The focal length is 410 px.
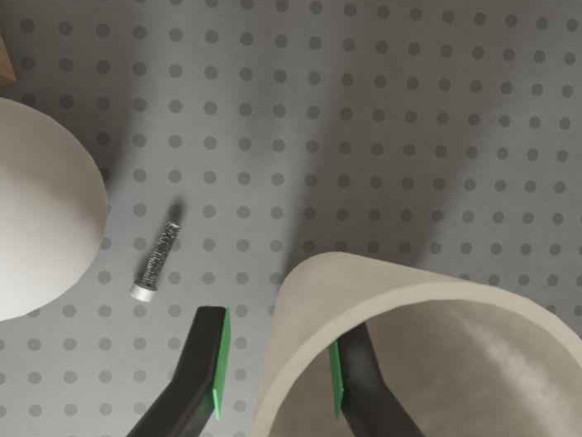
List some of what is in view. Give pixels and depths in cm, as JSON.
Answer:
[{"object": "bolt", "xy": [155, 264], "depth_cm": 15.4}, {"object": "cup", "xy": [422, 356], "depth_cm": 14.0}]

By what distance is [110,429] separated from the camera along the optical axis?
16.5 cm

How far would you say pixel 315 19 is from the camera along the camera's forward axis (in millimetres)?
160

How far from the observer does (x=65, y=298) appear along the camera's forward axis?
16.0 centimetres

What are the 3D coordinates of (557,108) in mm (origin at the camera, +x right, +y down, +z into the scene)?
(111, -46, 171)

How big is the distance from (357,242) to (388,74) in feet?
0.223

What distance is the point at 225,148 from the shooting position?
160mm

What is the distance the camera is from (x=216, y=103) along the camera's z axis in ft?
0.521

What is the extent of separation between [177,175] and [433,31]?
0.117 m

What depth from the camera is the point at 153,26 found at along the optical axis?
0.154 m

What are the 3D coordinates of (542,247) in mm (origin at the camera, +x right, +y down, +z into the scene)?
(108, 12, 176)

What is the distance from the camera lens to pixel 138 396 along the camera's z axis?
0.165 metres

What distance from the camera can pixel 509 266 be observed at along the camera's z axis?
6.90 inches

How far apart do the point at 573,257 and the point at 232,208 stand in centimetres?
14.7

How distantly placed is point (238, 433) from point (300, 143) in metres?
0.121

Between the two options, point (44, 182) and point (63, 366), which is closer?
point (44, 182)
